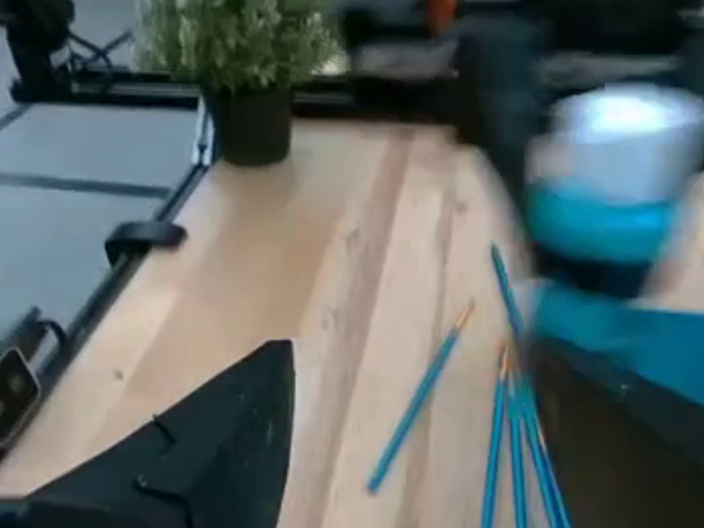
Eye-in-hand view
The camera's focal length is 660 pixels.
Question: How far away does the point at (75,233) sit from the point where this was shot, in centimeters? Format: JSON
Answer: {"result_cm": 197.5}

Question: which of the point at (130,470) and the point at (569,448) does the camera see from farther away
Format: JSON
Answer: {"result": "point at (569,448)"}

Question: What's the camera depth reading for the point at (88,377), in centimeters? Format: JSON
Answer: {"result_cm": 41.4}

